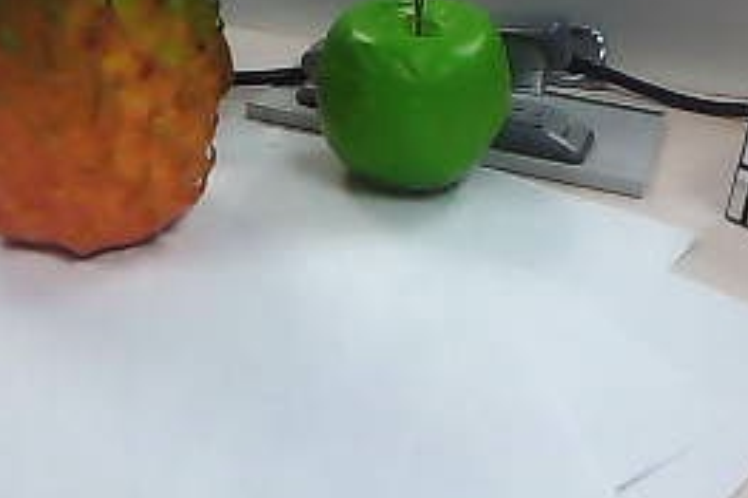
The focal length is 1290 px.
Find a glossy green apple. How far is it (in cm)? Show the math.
Location: (410, 92)
Edges: (319, 93), (510, 93)
Apparent size = 510 − 319 = 191 px
Physical size ≈ 7.5 cm
Depth = focal length × physical size / apparent size = 1290 × 7.5 / 191 = 50.7 cm
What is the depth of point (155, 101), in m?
0.438
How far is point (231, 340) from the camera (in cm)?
42.5
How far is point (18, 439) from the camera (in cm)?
37.1
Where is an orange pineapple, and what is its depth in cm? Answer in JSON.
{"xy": [89, 92], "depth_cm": 42.7}
